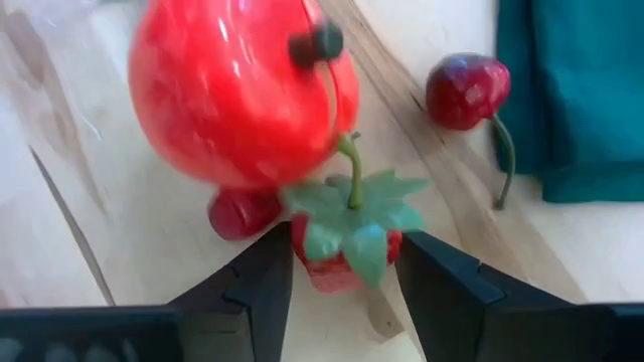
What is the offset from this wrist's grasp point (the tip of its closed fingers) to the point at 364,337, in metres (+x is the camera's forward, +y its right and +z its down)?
(0.001, 0.004, 0.034)

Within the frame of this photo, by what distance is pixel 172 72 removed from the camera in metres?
0.064

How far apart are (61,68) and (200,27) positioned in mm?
97

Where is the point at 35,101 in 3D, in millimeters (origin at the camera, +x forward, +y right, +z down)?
(123, -108, -30)

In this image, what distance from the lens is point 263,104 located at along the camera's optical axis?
6.6 centimetres

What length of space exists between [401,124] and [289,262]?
6.1 cm

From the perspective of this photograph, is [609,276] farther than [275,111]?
Yes

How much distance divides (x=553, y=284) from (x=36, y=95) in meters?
0.197

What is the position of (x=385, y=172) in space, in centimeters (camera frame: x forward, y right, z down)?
(10.4, 2.0, -0.3)

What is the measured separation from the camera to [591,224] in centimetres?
10.8

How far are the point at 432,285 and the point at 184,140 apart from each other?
0.066 metres

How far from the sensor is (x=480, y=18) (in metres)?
0.114

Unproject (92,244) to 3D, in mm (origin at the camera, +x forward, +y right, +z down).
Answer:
(118, -83, 23)

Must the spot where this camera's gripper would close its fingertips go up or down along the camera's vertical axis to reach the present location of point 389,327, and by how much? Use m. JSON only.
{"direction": "down", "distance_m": 0.031}

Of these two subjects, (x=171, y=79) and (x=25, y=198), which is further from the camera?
(x=25, y=198)

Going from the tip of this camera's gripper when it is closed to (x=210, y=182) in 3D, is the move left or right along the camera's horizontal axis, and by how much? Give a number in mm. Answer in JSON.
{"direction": "left", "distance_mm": 37}

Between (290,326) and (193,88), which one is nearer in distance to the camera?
(193,88)

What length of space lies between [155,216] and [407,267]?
0.088m

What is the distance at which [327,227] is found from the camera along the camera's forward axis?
85 millimetres

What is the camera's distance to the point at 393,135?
114 mm

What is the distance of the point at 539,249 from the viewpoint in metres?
0.108

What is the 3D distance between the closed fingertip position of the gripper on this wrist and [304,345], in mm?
41

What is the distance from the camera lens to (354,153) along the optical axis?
0.086 metres

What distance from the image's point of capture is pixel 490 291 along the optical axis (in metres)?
0.063

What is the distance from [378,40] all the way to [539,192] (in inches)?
2.97
